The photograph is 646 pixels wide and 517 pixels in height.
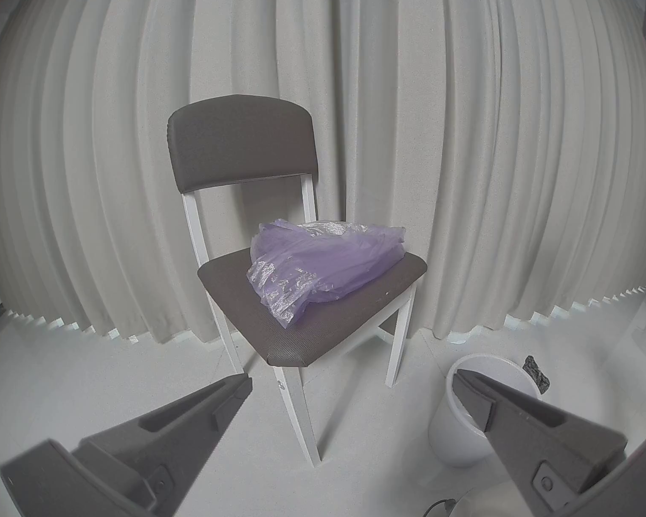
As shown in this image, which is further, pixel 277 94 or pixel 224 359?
pixel 224 359

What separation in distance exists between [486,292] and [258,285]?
856 mm

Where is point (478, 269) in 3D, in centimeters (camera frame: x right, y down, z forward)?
(53.5, 3.6, 65.3)

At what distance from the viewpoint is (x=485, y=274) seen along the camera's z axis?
0.654 m

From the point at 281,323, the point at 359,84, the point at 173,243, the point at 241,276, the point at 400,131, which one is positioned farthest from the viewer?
the point at 173,243

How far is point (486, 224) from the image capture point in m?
0.592

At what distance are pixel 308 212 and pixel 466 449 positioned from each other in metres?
0.737

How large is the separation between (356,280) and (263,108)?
46.8 centimetres

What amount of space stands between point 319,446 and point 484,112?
99.3 cm

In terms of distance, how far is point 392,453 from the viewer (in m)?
0.413

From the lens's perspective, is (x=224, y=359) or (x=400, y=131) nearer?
(x=400, y=131)

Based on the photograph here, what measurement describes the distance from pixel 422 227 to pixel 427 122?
0.300 metres

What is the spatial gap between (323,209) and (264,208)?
191mm

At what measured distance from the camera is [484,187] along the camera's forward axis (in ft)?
1.714

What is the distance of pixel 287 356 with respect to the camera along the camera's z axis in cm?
23.5

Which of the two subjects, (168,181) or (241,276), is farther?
(168,181)

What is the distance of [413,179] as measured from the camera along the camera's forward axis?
0.587 meters

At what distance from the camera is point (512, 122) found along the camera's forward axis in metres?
0.450

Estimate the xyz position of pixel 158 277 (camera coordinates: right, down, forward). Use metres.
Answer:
(-0.610, 0.064, 0.716)

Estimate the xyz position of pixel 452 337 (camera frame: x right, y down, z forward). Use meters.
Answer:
(0.533, 0.328, 0.787)

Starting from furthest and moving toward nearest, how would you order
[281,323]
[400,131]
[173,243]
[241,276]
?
[173,243]
[400,131]
[241,276]
[281,323]

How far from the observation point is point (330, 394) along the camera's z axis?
1.973ft

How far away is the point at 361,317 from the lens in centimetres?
29.9
